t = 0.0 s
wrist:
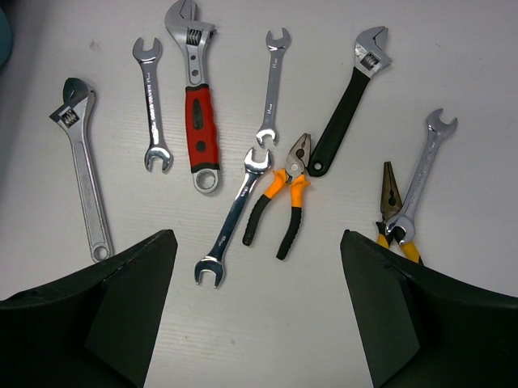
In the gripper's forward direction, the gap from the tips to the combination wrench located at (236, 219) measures 0.132m.
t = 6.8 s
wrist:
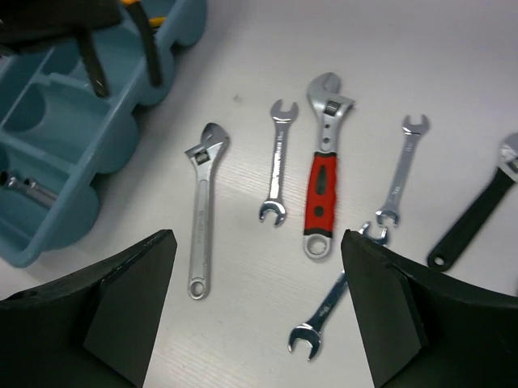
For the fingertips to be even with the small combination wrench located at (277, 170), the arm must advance 0.215m.
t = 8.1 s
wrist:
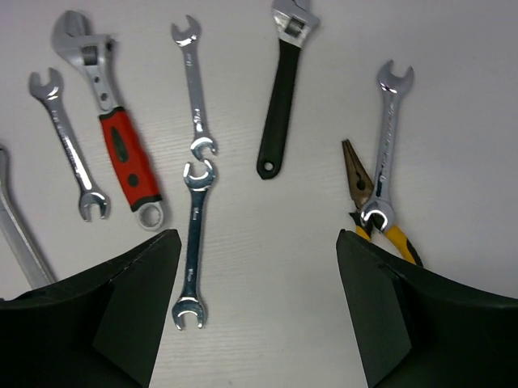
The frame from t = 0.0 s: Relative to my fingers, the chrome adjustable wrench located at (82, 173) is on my left.
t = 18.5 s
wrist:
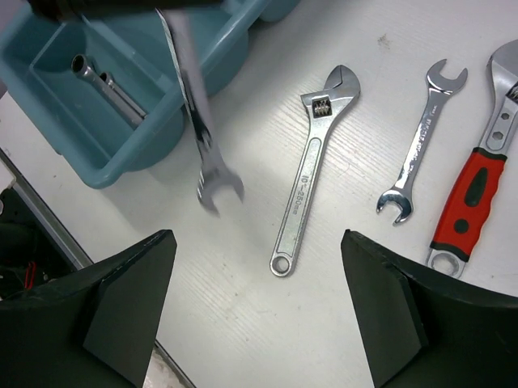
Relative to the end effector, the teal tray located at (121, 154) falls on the left.
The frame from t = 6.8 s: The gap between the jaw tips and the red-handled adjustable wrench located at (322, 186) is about 0.247m.
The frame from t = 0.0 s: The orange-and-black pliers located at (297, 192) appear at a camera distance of 0.346m.
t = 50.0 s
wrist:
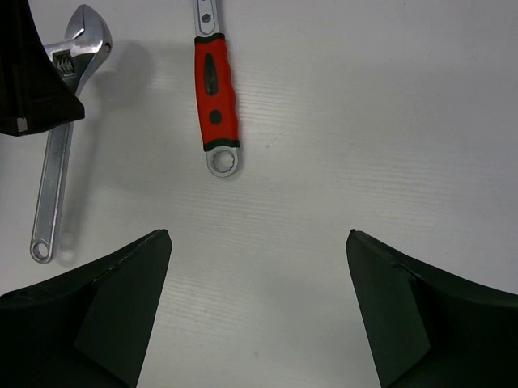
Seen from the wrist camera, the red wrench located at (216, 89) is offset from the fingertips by 0.038m to the left.
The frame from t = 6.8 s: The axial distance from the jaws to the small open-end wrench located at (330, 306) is 0.052m.
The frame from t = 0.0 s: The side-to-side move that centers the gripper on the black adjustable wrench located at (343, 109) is 0.097m to the right.
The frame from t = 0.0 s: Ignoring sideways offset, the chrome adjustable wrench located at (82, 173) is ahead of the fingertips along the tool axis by 0.194m.
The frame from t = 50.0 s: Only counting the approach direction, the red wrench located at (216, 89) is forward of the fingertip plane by 0.177m.
